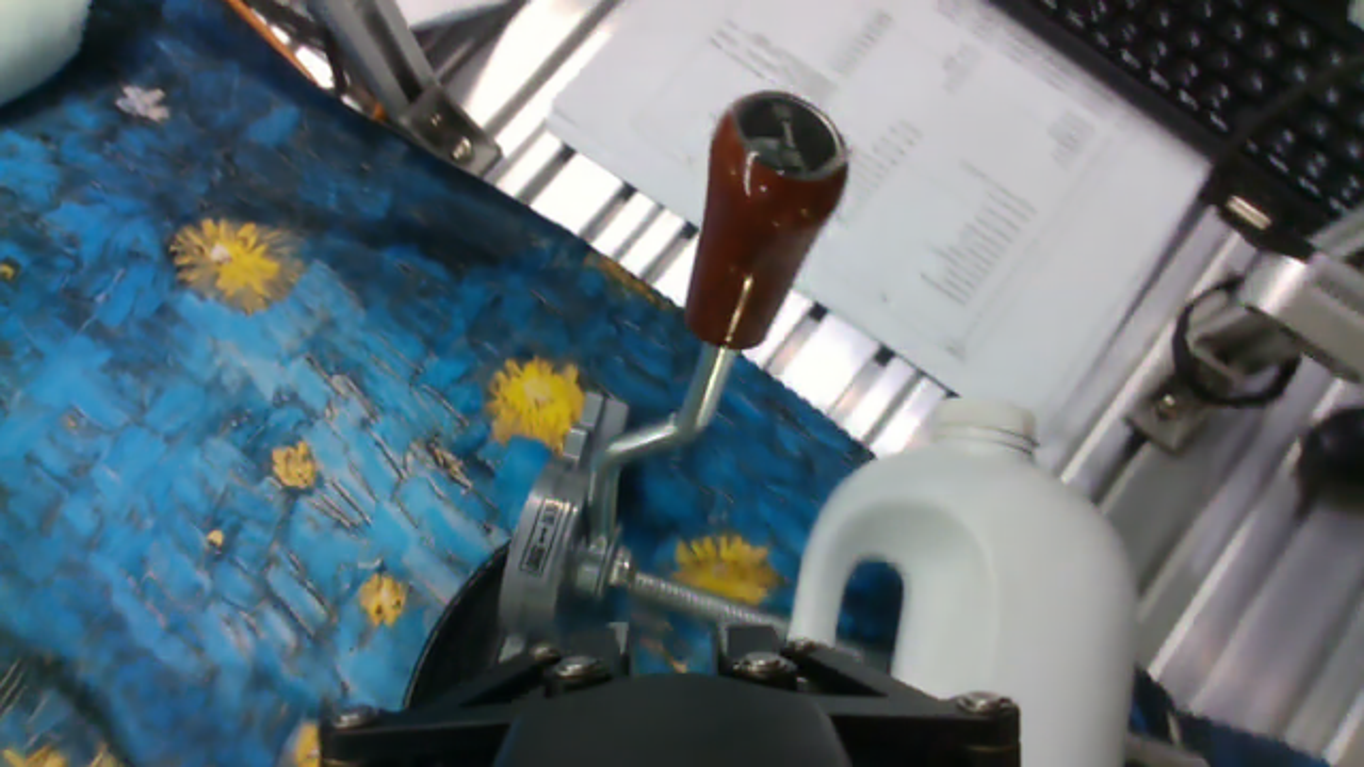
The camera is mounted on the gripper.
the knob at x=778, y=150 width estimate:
33 mm
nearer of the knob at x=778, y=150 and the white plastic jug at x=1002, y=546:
The knob
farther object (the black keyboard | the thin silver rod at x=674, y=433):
The black keyboard
